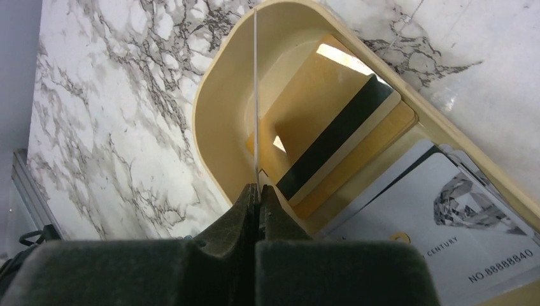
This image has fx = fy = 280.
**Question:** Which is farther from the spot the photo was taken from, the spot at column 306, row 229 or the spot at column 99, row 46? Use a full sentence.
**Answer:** Of the spot at column 306, row 229 and the spot at column 99, row 46, the camera is farther from the spot at column 99, row 46.

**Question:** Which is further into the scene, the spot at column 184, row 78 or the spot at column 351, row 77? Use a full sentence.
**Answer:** From the camera's viewpoint, the farther of the spot at column 184, row 78 and the spot at column 351, row 77 is the spot at column 184, row 78.

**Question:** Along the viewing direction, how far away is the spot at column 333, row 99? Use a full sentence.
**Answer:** From the lens, the spot at column 333, row 99 is about 14.6 cm away.

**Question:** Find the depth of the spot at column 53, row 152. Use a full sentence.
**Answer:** The photo places the spot at column 53, row 152 at a depth of 41.7 cm.

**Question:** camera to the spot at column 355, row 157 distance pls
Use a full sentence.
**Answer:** The photo places the spot at column 355, row 157 at a depth of 14.2 cm.

